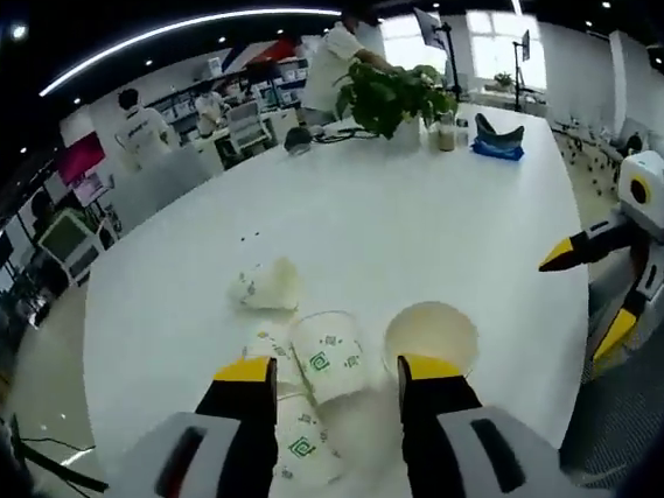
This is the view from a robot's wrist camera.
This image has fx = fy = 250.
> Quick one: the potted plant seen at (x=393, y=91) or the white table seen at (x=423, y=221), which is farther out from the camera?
the potted plant
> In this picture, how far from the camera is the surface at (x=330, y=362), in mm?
200 mm
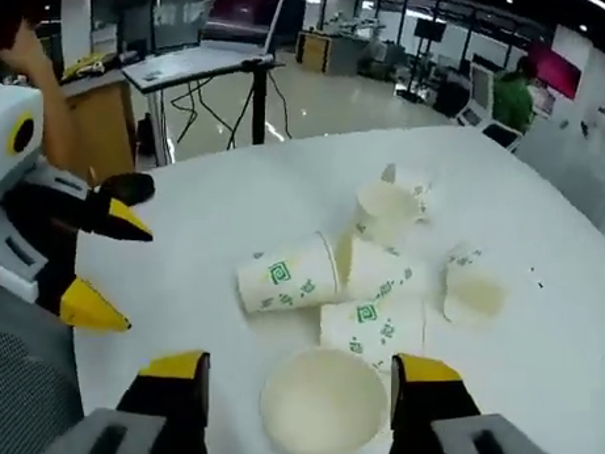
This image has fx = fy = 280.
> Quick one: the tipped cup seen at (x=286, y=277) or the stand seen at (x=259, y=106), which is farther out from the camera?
the stand
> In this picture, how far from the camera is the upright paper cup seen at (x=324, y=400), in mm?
142 mm
